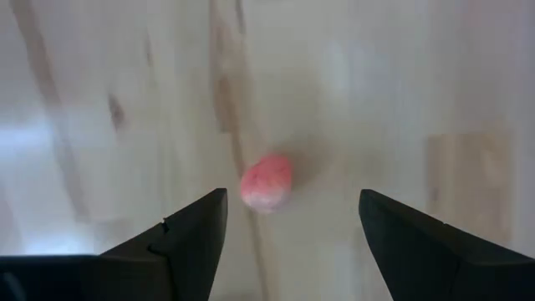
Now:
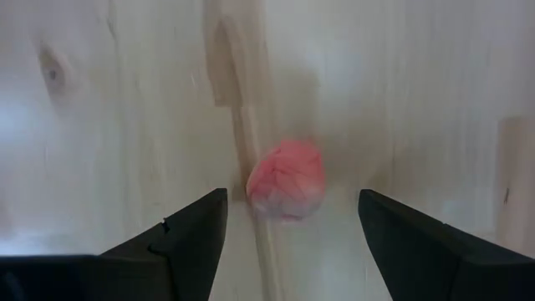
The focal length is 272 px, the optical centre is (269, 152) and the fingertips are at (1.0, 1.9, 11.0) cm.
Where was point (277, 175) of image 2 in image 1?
[258, 179]
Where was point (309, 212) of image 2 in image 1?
[279, 205]
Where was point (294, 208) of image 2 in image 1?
[268, 202]
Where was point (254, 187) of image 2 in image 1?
[243, 188]
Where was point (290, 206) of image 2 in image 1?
[265, 201]
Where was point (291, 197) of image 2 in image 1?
[266, 195]
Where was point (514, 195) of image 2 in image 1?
[441, 193]
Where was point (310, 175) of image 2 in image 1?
[278, 179]
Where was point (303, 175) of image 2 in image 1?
[274, 179]
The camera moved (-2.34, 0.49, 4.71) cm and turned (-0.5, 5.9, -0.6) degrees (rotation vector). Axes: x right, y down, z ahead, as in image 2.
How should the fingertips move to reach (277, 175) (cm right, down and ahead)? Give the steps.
In image 1: (258, 179)
Lens distortion: small
With the camera's turn undone = (258, 179) rotated by (0.5, -5.9, 0.6) degrees = (229, 177)
Shift in x = 229 - 277 = -48 px
Pixels from centre = 229 - 269 = -40 px
Depth = (focal length * move right - pixels from centre * move ahead) / shift = (272 * (-2.34) - (-40) * 4.71) / (-48) = (-636.48 - (-188.4)) / (-48) = -448.08 / (-48) = 9.3 cm
Right of the camera = (x - centre x) * depth / focal length = (277 - 269) * 9.3 / 272 = 0.3 cm
Down from the camera = (y - centre y) * depth / focal length = (175 - 152) * 9.3 / 272 = 0.8 cm
Offset = (right, down, depth) - fingertips = (0.3, 0.8, 9.3) - (1.0, 1.9, 11.0) = (-0.7, -1.1, -1.7) cm
Is that point where the fingertips would close? maybe
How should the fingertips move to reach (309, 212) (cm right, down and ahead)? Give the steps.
In image 1: (279, 205)
Lens distortion: small
With the camera's turn undone = (279, 205) rotated by (0.5, -5.9, 0.6) degrees = (250, 203)
Shift in x = 250 - 309 = -59 px
Pixels from centre = 250 - 269 = -19 px
Depth = (focal length * move right - pixels from centre * move ahead) / shift = (272 * (-2.34) - (-19) * 4.71) / (-59) = (-636.48 - (-89.49)) / (-59) = -546.99 / (-59) = 9.3 cm
Right of the camera = (x - centre x) * depth / focal length = (309 - 269) * 9.3 / 272 = 1.4 cm
Down from the camera = (y - centre y) * depth / focal length = (212 - 152) * 9.3 / 272 = 2.1 cm
Offset = (right, down, depth) - fingertips = (1.4, 2.1, 9.3) - (1.0, 1.9, 11.0) = (0.4, 0.2, -1.7) cm
Is that point where the fingertips would close? yes
